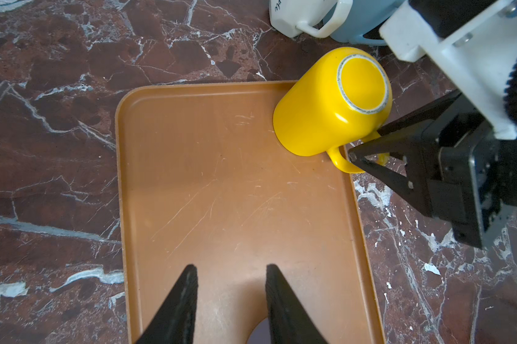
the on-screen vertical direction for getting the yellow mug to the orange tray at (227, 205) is down
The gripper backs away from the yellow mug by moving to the left.
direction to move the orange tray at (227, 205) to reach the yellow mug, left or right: right
